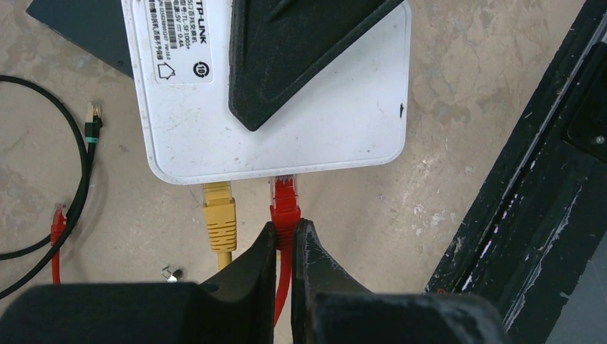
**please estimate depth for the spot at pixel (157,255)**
0.332 m

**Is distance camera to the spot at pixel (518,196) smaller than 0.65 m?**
yes

